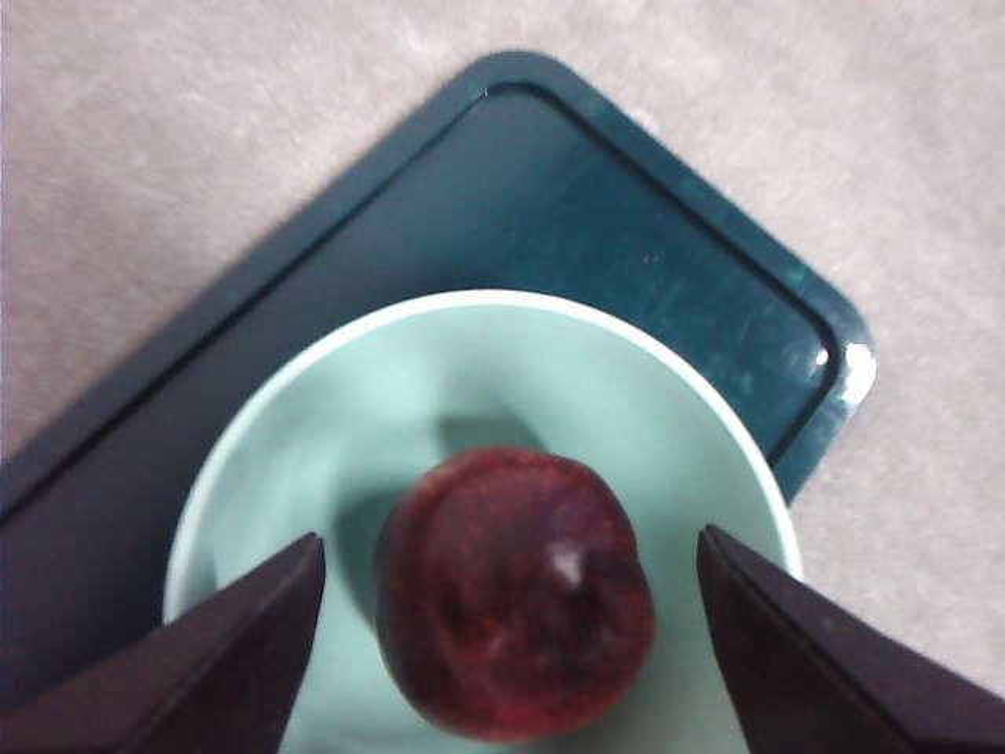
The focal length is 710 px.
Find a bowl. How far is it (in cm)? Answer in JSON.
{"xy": [437, 376], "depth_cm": 17.4}
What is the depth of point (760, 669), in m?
0.098
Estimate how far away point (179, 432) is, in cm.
19.0
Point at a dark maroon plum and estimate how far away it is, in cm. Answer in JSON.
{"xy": [518, 624], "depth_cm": 13.0}
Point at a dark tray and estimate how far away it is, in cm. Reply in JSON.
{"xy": [518, 181], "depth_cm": 22.7}
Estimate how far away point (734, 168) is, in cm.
24.5
